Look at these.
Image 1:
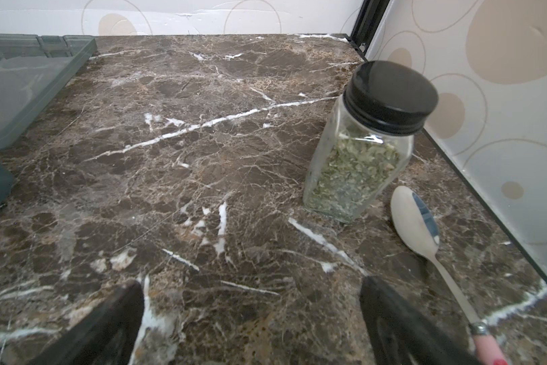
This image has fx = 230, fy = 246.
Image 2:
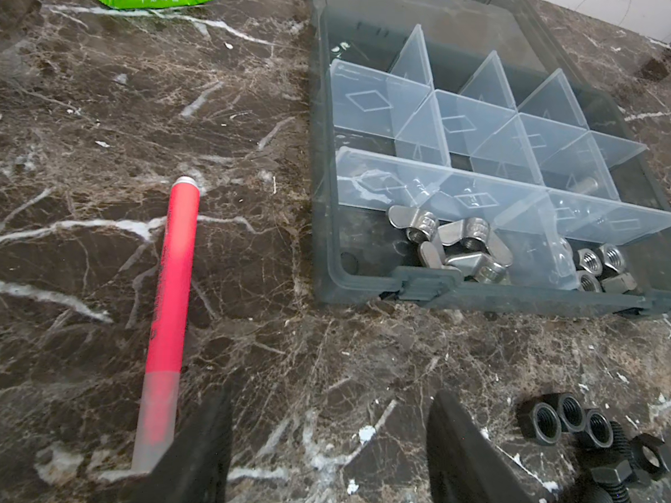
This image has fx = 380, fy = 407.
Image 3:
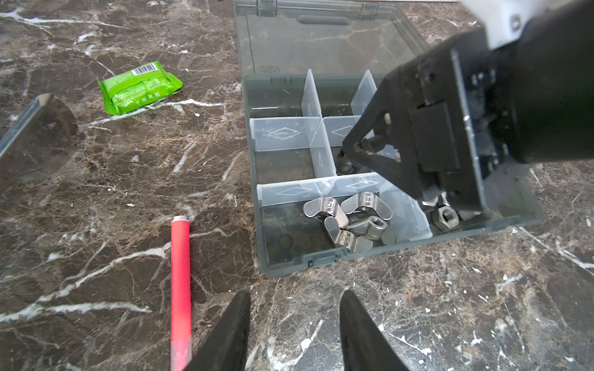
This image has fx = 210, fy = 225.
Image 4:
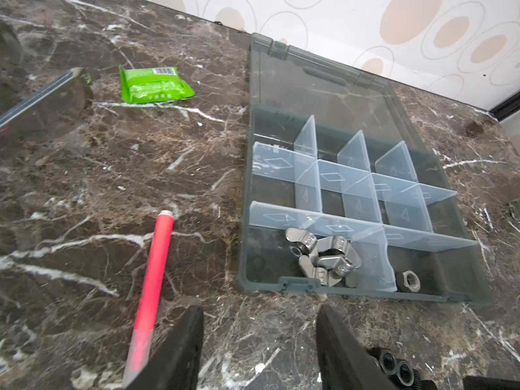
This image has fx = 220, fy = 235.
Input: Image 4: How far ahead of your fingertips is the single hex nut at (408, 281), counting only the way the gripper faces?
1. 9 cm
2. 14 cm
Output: 2.
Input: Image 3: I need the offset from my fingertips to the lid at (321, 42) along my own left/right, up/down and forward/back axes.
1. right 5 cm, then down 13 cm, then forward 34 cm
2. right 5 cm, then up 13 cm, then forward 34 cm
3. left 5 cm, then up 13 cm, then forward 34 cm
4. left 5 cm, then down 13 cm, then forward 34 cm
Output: 2.
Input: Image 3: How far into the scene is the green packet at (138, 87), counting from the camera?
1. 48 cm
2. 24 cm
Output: 2.
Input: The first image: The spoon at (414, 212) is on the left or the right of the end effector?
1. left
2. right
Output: 2.
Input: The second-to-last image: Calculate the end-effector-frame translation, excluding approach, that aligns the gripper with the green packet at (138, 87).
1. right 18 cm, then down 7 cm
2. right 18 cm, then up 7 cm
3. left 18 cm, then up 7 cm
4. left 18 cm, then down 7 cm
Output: 3.
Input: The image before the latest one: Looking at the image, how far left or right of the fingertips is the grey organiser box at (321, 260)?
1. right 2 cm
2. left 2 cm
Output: 1.
